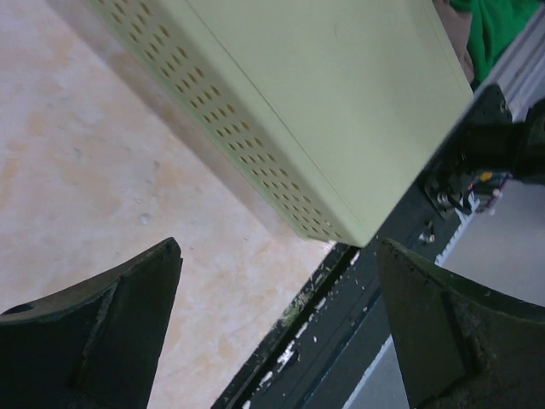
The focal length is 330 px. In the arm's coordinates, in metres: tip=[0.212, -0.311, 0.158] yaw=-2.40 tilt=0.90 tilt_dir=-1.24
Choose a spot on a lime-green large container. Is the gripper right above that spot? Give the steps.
Lime-green large container: pixel (328, 98)
Spot straight below the gripper: (202, 217)
Gap right in the picture ≈ 0.070 m
Gap up in the picture ≈ 0.087 m
Picture right, in the arm's axes = (cos(yaw), sin(yaw)) = (cos(-2.40), sin(-2.40)) = (-0.737, -0.675)
Picture up, in the arm's axes = (-sin(yaw), cos(yaw)) = (0.675, -0.737)
Move = gap right · picture right + gap up · picture up = 0.070 · (-0.737, -0.675) + 0.087 · (0.675, -0.737) = (0.007, -0.111) m
New position = tip + move = (0.212, -0.311) + (0.007, -0.111) = (0.219, -0.422) m
Distance to move = √(0.007² + (-0.111)²) = 0.111 m
Lined up (within 0.02 m)? 0.111 ≥ 0.02, so no
